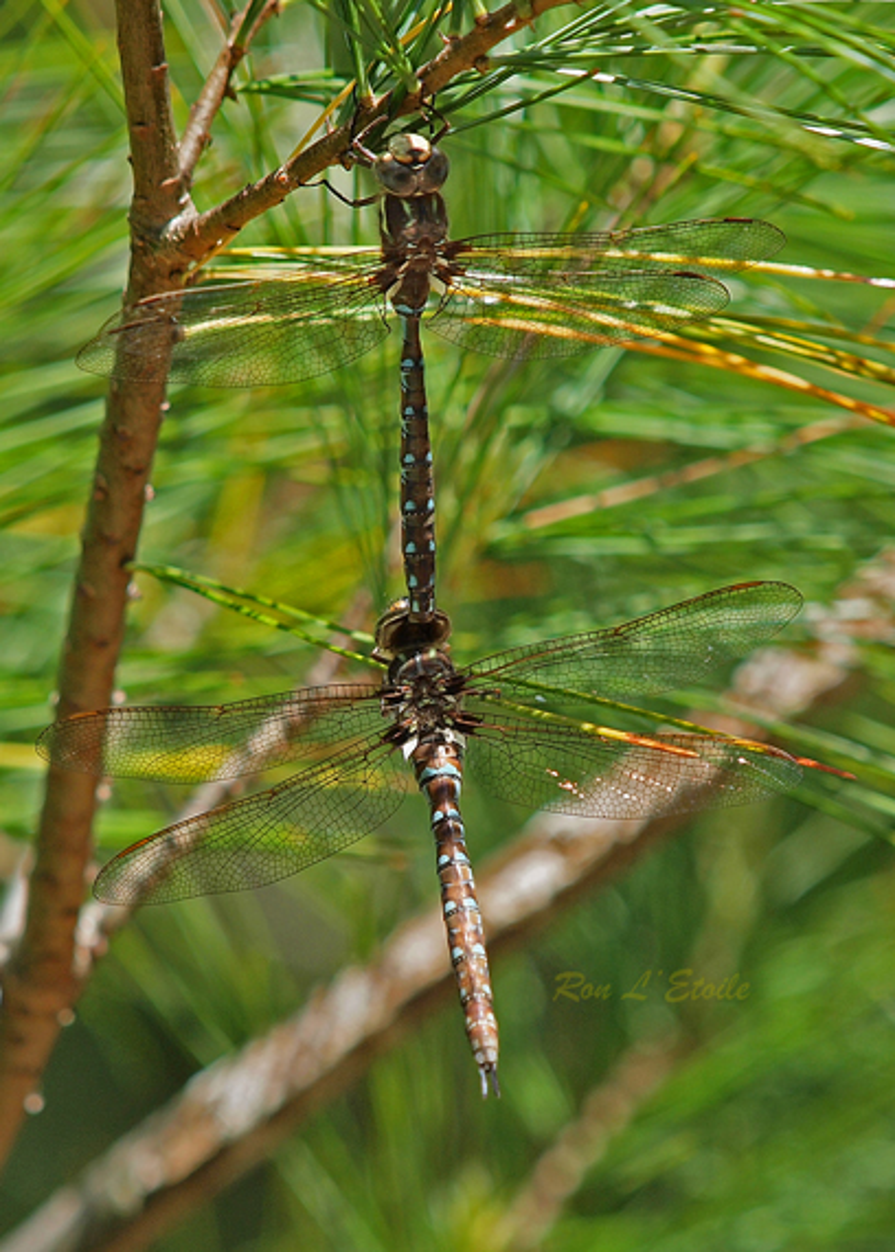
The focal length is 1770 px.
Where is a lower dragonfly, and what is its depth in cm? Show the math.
Position in the image: (433, 753)
Opposite edges: (51, 759), (795, 615)
Size in the image = √((795 - 51)² + (759 - 615)²) = 758 px
True size ≈ 8.6 cm
Depth = focal length × true size / size in the image = 1770 × 8.6 / 758 = 20.1 cm
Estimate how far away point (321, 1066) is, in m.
0.23
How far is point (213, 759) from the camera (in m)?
0.20
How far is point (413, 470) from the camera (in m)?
0.20
